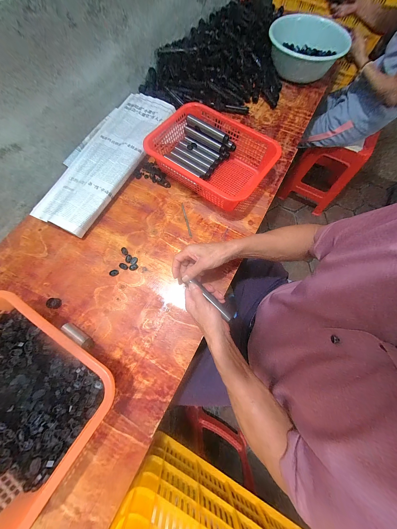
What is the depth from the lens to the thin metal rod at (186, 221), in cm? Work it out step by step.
Edges: (181, 203), (191, 238)
Actual size across the line of sight ≈ 10.6 cm
Size in pixels = √((191 − 181)² + (238 − 203)²) = 36 px
Focal length ≈ 170 px
Distance = focal length × actual size / size in pixels = 170 × 10.6 / 36 = 50.1 cm
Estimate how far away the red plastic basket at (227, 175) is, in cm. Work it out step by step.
Edges: (162, 122), (258, 186)
Actual size across the line of sight ≈ 35.1 cm
Size in pixels = √((258 − 162)² + (186 − 122)²) = 115 px
Distance = focal length × actual size / size in pixels = 170 × 35.1 / 115 = 51.9 cm
